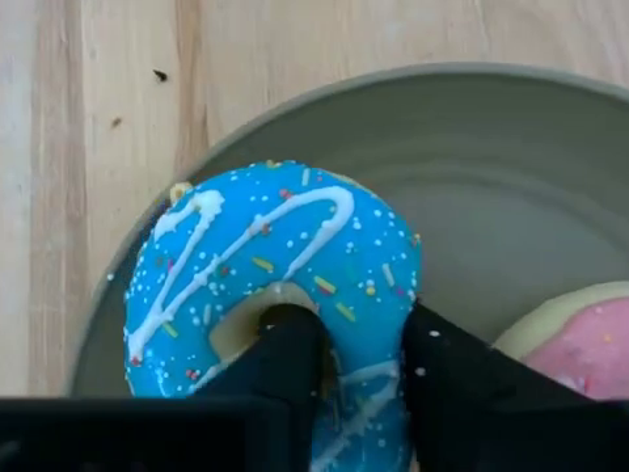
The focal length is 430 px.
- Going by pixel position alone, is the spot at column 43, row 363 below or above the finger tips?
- The spot at column 43, row 363 appears below the finger tips in the photo.
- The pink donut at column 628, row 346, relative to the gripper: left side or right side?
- Pretty sure it's right.
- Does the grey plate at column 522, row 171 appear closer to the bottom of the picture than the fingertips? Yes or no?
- No.
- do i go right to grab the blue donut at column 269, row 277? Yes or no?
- no
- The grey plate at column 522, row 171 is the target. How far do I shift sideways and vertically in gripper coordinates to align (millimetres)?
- Move 46 millimetres to the right and 33 millimetres up.
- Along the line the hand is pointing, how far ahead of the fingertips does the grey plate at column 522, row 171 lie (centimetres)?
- 1.7 centimetres from the fingertips.
